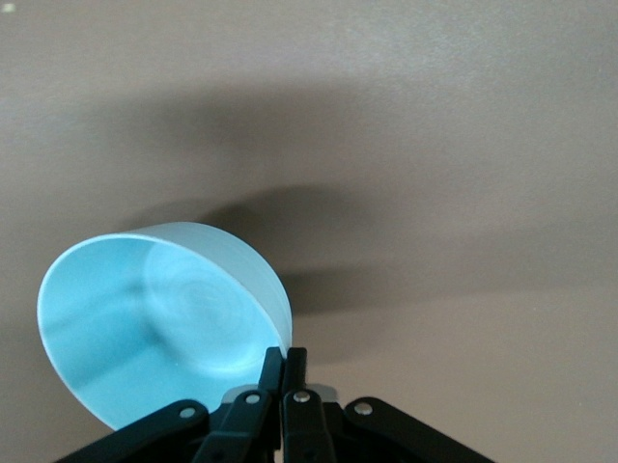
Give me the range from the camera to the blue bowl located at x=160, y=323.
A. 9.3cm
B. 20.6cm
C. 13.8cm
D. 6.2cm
B. 20.6cm
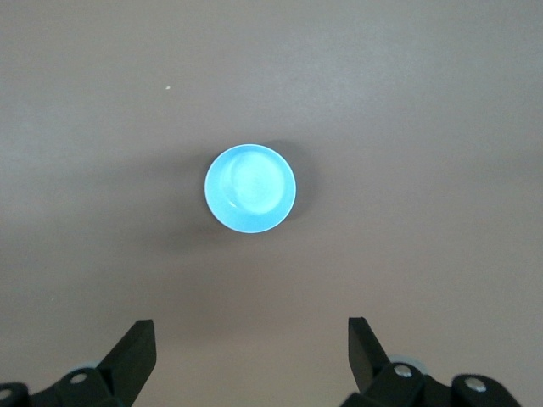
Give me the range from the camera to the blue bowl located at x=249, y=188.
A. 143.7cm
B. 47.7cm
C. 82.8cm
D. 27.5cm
B. 47.7cm
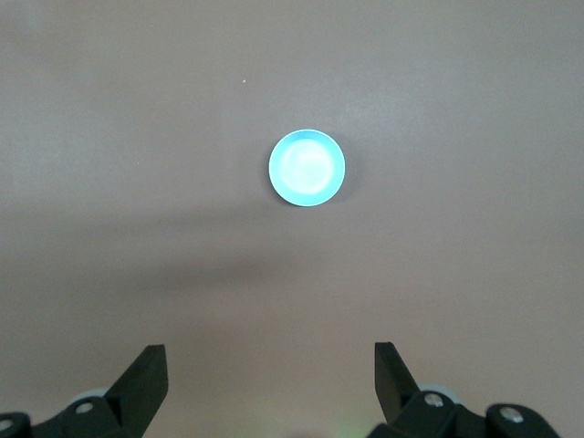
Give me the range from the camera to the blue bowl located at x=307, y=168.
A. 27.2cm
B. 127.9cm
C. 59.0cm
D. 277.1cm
C. 59.0cm
